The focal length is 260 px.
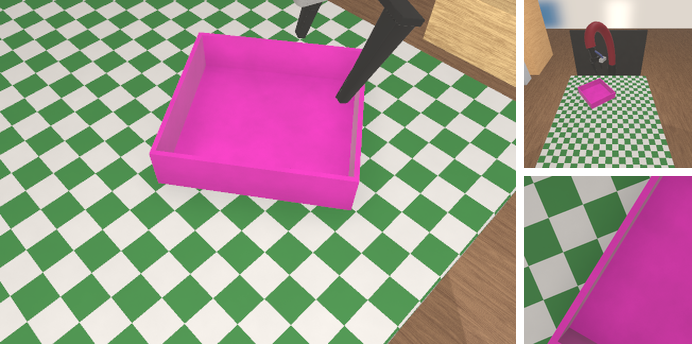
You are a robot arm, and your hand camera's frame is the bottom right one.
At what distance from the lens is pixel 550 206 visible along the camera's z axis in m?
0.26

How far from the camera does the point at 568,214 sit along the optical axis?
0.862 feet

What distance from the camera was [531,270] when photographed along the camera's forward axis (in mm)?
261

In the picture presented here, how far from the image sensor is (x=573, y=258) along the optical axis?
261 millimetres

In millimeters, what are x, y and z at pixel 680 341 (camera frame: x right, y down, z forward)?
(73, 82, 251)

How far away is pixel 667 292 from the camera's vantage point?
0.25m

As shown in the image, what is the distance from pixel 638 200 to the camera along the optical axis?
0.21 m

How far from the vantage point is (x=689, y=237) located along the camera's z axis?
25.5cm

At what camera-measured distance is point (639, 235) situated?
0.26m

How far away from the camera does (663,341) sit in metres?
0.25
